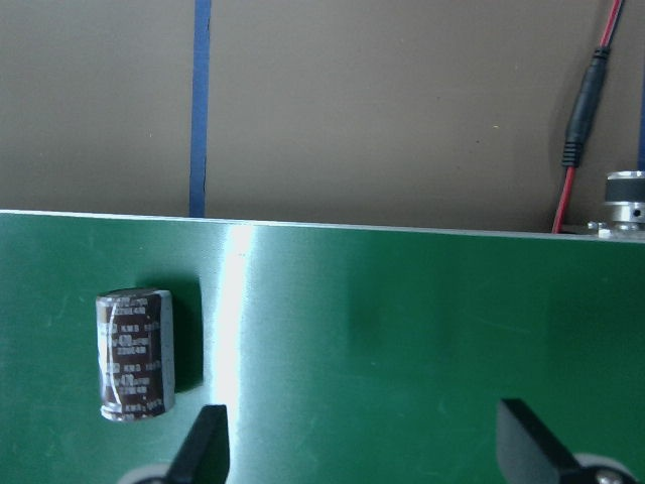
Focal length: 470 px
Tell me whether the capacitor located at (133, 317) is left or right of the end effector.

left

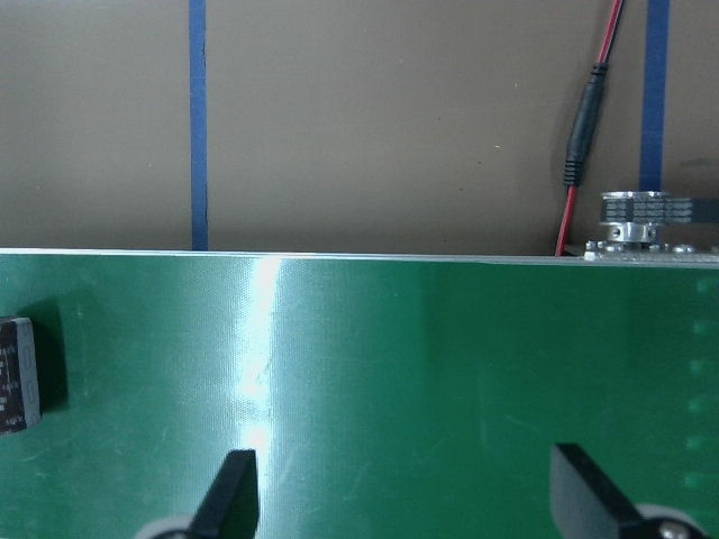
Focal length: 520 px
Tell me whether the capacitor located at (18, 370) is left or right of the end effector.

left

